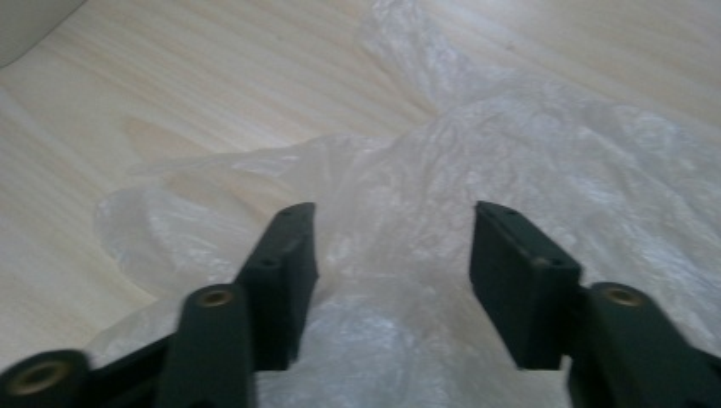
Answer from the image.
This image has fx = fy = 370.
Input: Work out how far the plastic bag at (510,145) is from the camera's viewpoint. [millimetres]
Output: 150 mm
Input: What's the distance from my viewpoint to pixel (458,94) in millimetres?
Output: 156 mm
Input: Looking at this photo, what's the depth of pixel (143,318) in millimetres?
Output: 116 mm
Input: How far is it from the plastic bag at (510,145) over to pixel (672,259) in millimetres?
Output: 74 mm
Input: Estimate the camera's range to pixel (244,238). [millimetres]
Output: 133 mm
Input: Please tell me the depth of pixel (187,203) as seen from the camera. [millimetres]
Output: 135 mm
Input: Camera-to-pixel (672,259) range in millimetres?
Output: 140 mm
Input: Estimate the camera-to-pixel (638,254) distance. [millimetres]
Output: 138 mm
